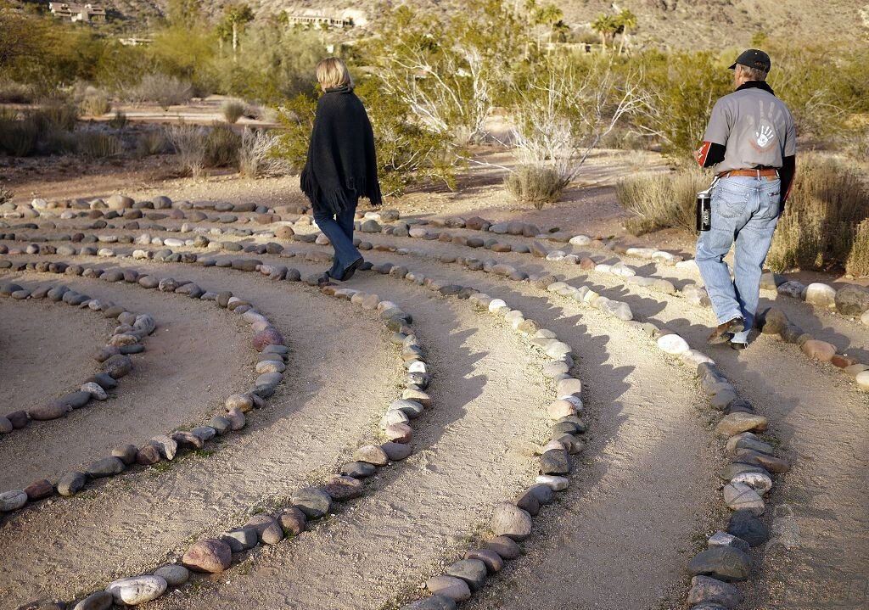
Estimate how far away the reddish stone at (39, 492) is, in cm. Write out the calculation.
Edges: (26, 494), (53, 485)
Actual span ≈ 13.1 cm
Span in the image = √((53 − 26)² + (494 − 485)²) = 28 px
Focal length ≈ 870 px
Distance from the camera = focal length × actual span ÷ span in the image = 870 × 13.1 ÷ 28 = 407.0 cm
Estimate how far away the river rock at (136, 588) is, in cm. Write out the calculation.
Edges: (106, 591), (167, 583)
Actual span ≈ 22.7 cm
Span in the image = √((167 − 106)² + (591 − 583)²) = 62 px
Distance from the camera = focal length × actual span ÷ span in the image = 870 × 22.7 ÷ 62 = 318.5 cm
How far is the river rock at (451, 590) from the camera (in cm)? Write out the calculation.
Edges: (427, 580), (471, 595)
Actual span ≈ 17.4 cm
Span in the image = √((471 − 427)² + (595 − 580)²) = 46 px
Distance from the camera = focal length × actual span ÷ span in the image = 870 × 17.4 ÷ 46 = 329.1 cm
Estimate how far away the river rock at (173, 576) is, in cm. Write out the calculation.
Edges: (153, 575), (189, 575)
Actual span ≈ 13.7 cm
Span in the image = 189 − 153 = 36 px
Distance from the camera = focal length × actual span ÷ span in the image = 870 × 13.7 ÷ 36 = 331.1 cm
